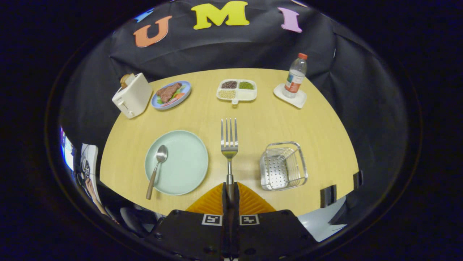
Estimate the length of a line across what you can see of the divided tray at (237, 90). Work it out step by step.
Real size ~ 16.1 cm
Opposite edges: (216, 92), (257, 92)
Apparent size = 257 - 216 = 41 px
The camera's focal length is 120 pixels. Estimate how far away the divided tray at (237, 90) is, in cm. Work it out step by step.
Distance from the camera = focal length * real size / apparent size = 120 * 16.1 / 41 = 47.1 cm
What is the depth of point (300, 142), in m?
0.314
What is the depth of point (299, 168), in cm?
26.6
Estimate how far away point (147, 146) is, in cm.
32.0
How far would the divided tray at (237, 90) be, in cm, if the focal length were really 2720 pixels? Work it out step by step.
Distance from the camera = focal length * real size / apparent size = 2720 * 16.1 / 41 = 1068.1 cm
